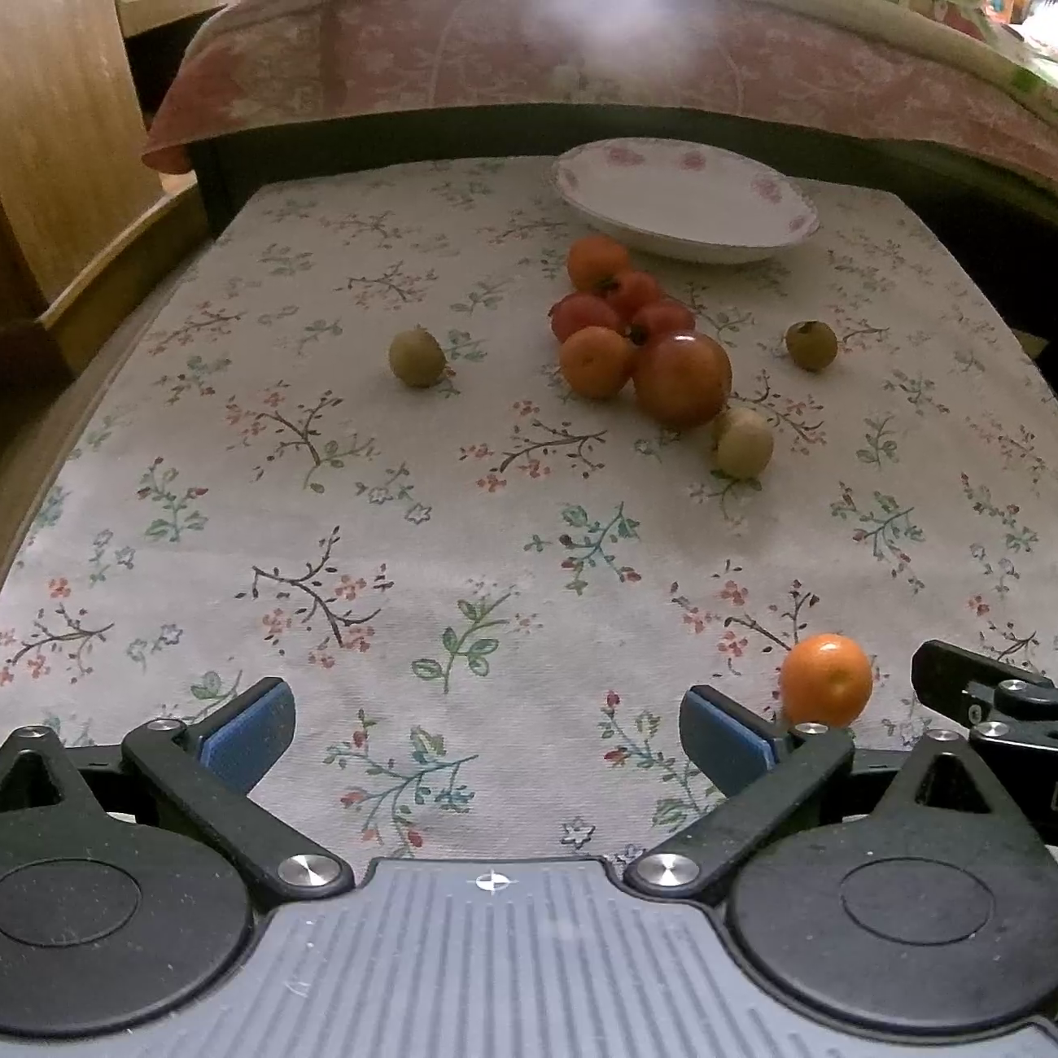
Prompt: Would someone who claims the orange fruit at (825, 681) lies left of the image centre be mistaken?
Response: Yes.

Prompt: After a horizontal mirror of the image, is the pale yellow fruit at (418, 361) found to the left or right of the orange fruit at (825, 681)?
Response: Right.

Prompt: With depth measured from the camera, does `depth(the pale yellow fruit at (418, 361)) > depth(the orange fruit at (825, 681))` hold?
Response: Yes.

Prompt: First claim: the orange fruit at (825, 681) is nearer the camera than the pale yellow fruit at (418, 361). Second claim: the pale yellow fruit at (418, 361) is nearer the camera than the orange fruit at (825, 681). Which is false, the second claim or the first claim?
Response: The second claim.

